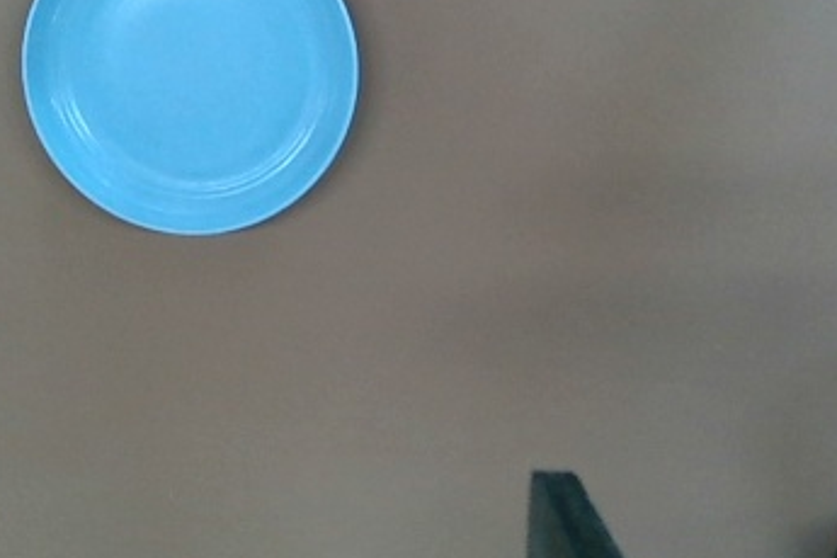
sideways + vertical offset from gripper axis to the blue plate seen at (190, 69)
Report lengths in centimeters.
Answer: 7 cm to the left, 6 cm up
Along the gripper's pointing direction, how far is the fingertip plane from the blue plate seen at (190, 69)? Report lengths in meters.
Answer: 0.42 m
